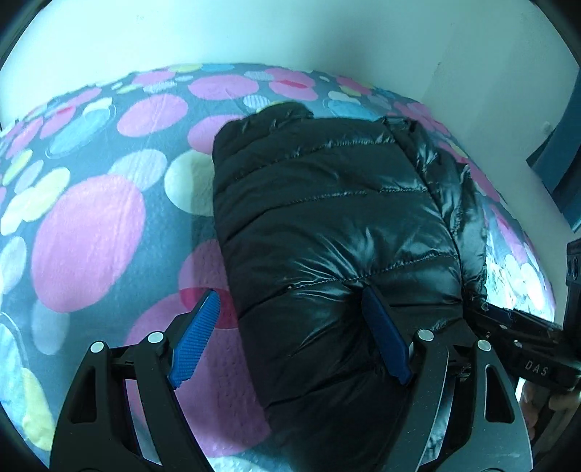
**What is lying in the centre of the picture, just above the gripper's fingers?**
It is a shiny black quilted item that looks like a puffer jacket.

**How far into the scene is the shiny black quilted jacket at (327, 218), counting from the camera? (in inches)**
The shiny black quilted jacket at (327, 218) sits 4.8 inches from the camera.

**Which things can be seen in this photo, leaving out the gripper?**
Shiny black quilted item, dotted cloth, pale wall

**How far is the point at (135, 257) located from the shiny black quilted jacket at (327, 218)? (in inches)**
The Euclidean distance from the point at (135, 257) to the shiny black quilted jacket at (327, 218) measures 6.3 inches.

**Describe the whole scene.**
A shiny black quilted item that looks like a puffer jacket lies on a surface covered with a blue-grey cloth with pink, pale green and light blue dots. A black gripper with blue-tipped fingers reaches in from the bottom and right, and a pale wall is behind.

**For the log: distance between the point at (320, 210) and the point at (215, 326)? (in inches)**
The distance of the point at (320, 210) from the point at (215, 326) is about 4.2 inches.

